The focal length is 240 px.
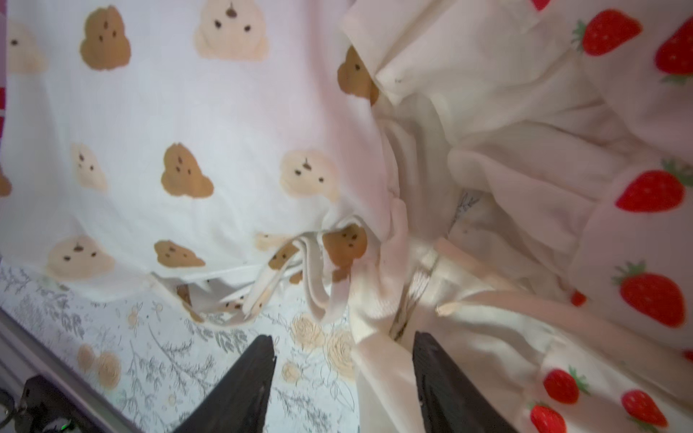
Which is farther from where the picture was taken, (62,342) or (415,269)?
(62,342)

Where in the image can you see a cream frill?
(383,374)

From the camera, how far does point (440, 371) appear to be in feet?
0.229

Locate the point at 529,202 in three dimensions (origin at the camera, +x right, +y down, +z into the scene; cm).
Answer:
(10.0, -0.6, 13.0)

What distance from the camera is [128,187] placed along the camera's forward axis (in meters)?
0.155

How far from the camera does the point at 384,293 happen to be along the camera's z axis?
155mm

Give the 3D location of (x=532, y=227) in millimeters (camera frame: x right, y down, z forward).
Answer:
(104, 7, 133)

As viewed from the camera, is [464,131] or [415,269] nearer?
[464,131]

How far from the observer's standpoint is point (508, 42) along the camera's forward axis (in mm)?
125

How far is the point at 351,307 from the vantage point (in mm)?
161

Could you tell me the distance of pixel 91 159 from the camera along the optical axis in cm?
15.6

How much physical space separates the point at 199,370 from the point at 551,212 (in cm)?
31.7

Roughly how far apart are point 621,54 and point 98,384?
0.508 metres

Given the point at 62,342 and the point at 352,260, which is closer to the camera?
the point at 352,260

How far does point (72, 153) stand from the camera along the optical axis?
156 mm

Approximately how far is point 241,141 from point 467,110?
5.43 inches

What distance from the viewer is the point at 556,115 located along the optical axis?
0.435 ft

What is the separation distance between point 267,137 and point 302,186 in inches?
1.20
